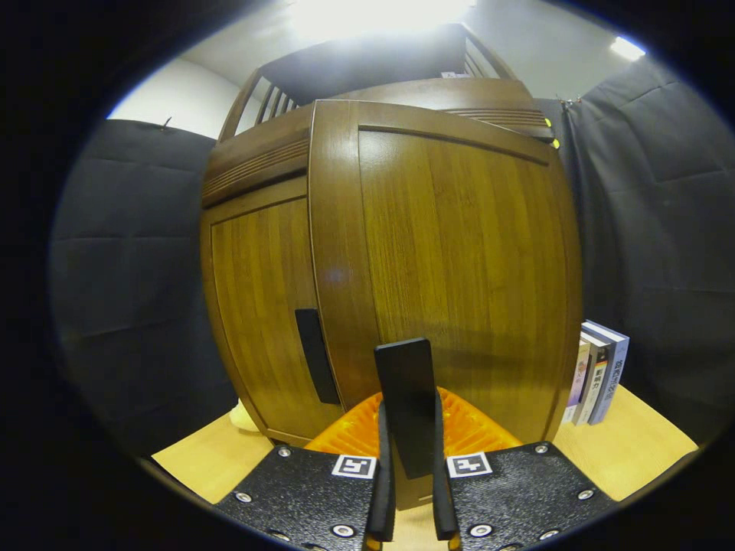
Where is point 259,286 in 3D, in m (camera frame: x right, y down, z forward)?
(-0.157, 0.017, 0.333)

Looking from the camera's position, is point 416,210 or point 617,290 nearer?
point 416,210

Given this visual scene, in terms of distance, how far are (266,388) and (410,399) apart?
1.150 ft

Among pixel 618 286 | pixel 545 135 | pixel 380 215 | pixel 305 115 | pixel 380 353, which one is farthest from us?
pixel 618 286

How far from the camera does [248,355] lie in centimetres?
36.4

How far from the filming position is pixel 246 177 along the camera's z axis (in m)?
0.33

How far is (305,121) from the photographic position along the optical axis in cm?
29.6

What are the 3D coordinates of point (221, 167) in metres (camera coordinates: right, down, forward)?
(-0.276, -0.217, 0.350)

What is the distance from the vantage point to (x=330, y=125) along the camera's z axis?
14.0 centimetres

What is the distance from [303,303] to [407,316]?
7.24 inches

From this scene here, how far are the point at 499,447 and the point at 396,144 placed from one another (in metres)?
0.21

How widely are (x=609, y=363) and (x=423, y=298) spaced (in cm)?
45.0

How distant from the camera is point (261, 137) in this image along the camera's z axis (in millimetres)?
320

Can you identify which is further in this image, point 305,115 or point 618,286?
point 618,286

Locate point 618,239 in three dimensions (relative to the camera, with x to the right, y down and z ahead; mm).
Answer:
(832, -151, 494)

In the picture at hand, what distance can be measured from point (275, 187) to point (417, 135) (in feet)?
0.76

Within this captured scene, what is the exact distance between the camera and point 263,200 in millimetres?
321

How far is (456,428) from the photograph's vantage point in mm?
82

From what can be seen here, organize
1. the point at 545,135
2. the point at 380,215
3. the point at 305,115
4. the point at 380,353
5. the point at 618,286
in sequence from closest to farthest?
the point at 380,353 → the point at 380,215 → the point at 545,135 → the point at 305,115 → the point at 618,286

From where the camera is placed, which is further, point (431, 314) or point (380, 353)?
point (431, 314)

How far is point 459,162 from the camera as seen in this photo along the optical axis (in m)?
0.16

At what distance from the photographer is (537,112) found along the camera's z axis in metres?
0.20

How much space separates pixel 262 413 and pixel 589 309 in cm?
111.9
